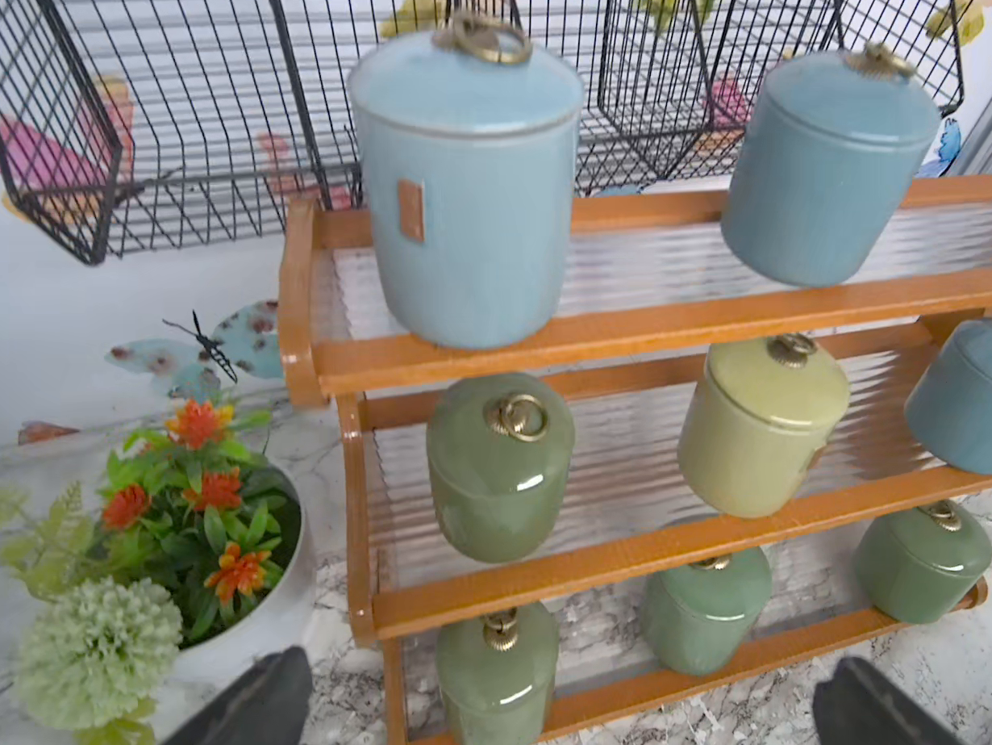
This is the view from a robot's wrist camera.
The vector from the pale blue canister at (467, 105) to the cream-yellow canister at (773, 394) has a length of 20 cm.
As for the sage green canister at (924, 549) and the pale blue canister at (467, 105), the farther away is the sage green canister.
For the pale blue canister at (467, 105), the width is 7 cm.
